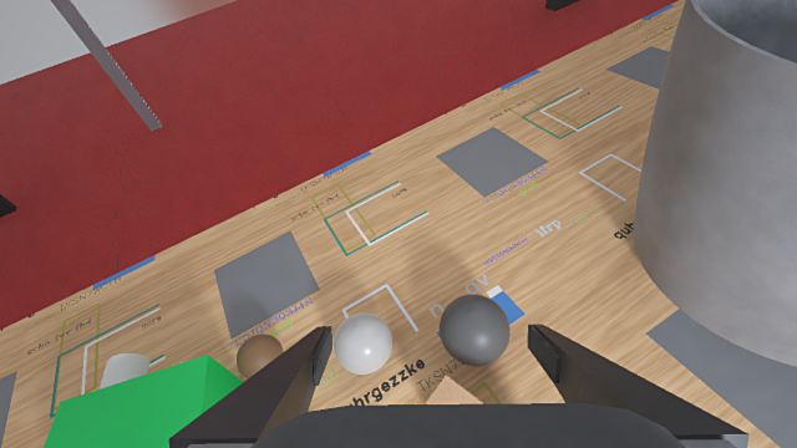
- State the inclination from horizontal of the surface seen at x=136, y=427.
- 0°
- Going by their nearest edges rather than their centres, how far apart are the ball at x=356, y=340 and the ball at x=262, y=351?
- 50mm
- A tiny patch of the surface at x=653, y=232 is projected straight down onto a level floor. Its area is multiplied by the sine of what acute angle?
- 8°
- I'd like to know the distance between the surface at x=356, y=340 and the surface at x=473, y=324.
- 92mm
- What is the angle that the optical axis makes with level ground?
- 46°
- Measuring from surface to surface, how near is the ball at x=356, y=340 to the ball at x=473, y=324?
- 41mm
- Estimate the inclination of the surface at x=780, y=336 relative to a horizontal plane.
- 82°
